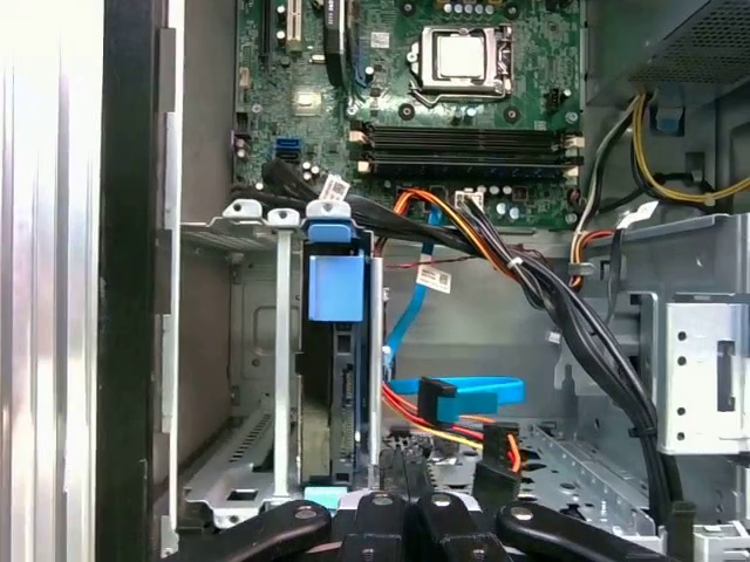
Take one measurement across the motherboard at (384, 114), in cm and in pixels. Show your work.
True size ≈ 24.1 cm
Opposite edges: (236, 114), (580, 114)
Size in pixels = 580 - 236 = 344 px
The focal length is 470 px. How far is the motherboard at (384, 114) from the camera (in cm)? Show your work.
Depth = focal length · true size / size in pixels = 470 · 24.1 / 344 = 32.9 cm
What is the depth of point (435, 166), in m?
0.301
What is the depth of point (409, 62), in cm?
32.7
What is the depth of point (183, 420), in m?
0.230
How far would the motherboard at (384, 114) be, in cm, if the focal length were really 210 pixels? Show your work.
Depth = focal length · true size / size in pixels = 210 · 24.1 / 344 = 14.7 cm
